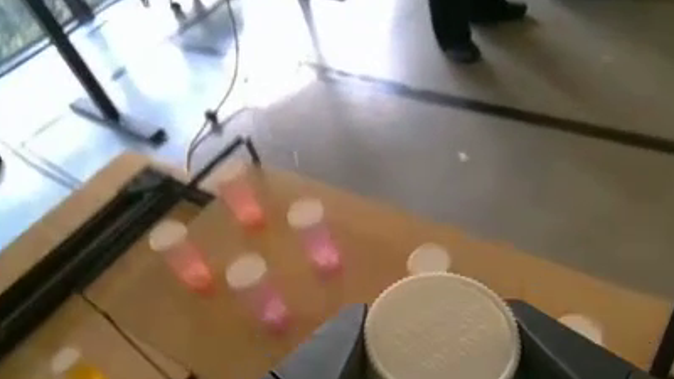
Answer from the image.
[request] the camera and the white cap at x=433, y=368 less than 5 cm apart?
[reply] No.
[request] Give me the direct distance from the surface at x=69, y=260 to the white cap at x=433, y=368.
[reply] 768 mm.
